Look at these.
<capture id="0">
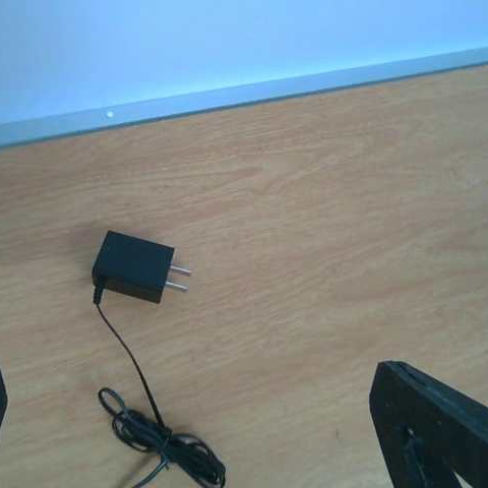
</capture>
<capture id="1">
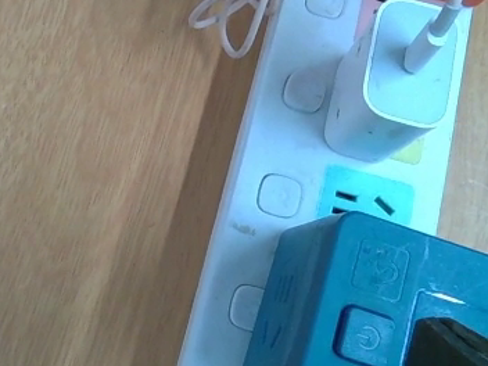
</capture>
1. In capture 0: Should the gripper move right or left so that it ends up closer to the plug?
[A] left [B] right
A
